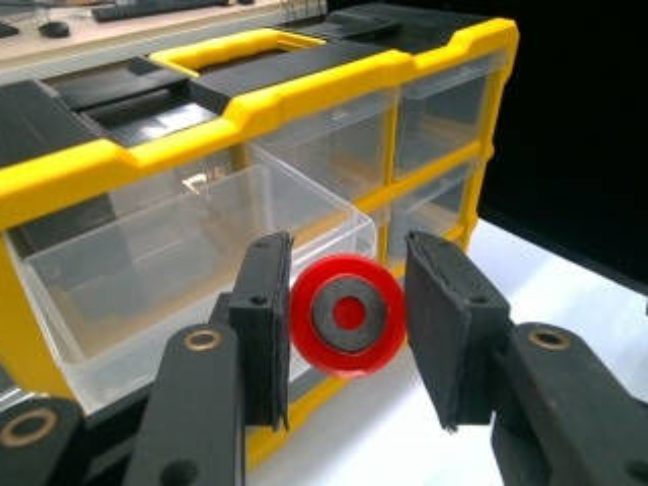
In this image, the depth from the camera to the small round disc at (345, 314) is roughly 9.0 centimetres.
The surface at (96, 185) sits 18.2 centimetres from the camera.
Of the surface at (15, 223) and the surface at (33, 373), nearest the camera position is the surface at (15, 223).
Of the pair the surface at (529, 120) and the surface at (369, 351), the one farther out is the surface at (529, 120).
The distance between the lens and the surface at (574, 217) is 111.9 centimetres.
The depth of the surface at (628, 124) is 93.6 centimetres.
